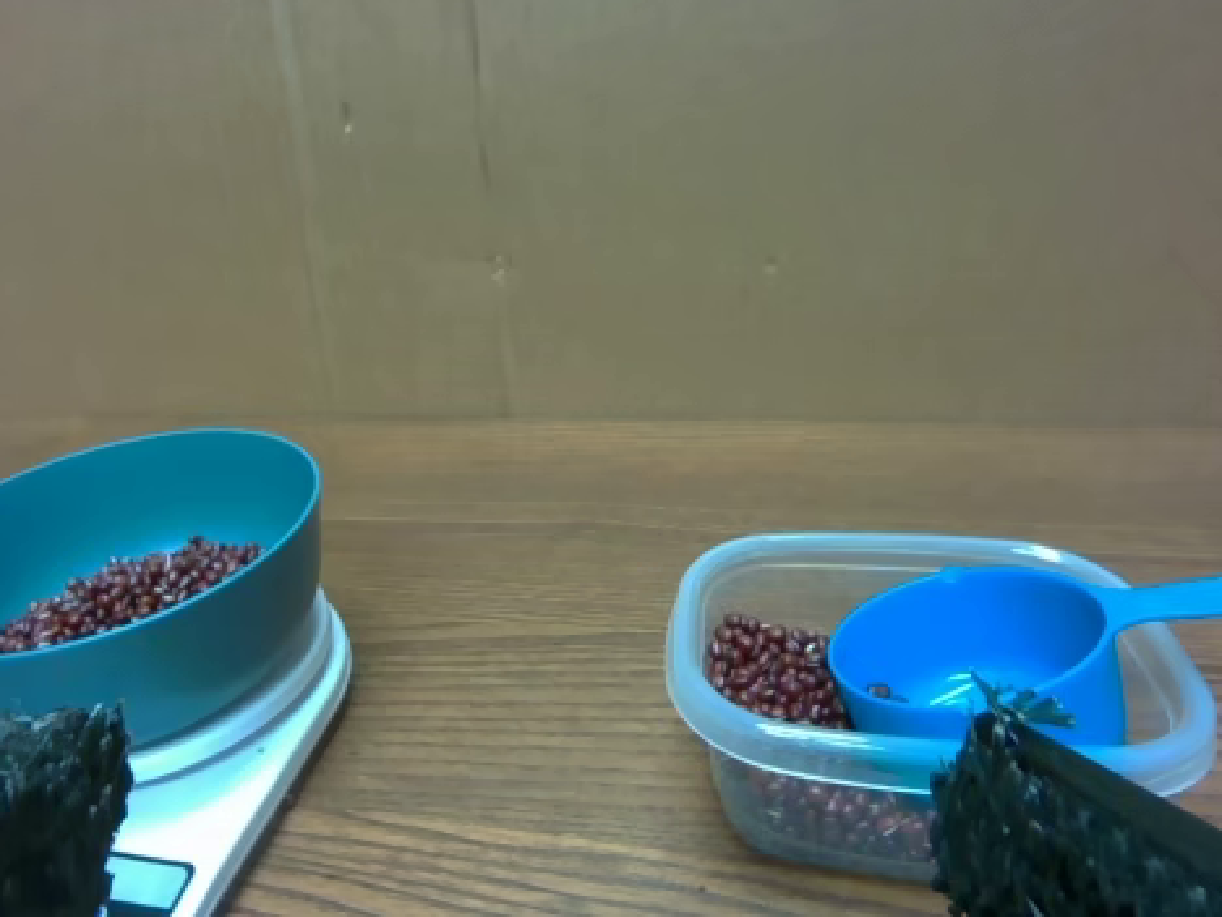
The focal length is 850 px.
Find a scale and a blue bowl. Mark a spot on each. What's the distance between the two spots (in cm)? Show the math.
Scale: pixel (220, 774), depth ~ 31.4 cm
Blue bowl: pixel (116, 500), depth ~ 40.4 cm
Gap across the image ~ 12.8 cm
Depth gap = 40.4 - 31.4 = 9.0 cm
Straight-line distance = sqrt(gap across the image**2 + depth gap**2) = sqrt(12.8**2 + 9.0**2) = 15.6 cm
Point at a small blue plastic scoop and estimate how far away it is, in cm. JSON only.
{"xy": [1014, 628], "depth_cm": 30.0}
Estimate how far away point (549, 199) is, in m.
0.585
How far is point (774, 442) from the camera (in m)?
0.580
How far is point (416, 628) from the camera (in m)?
0.424
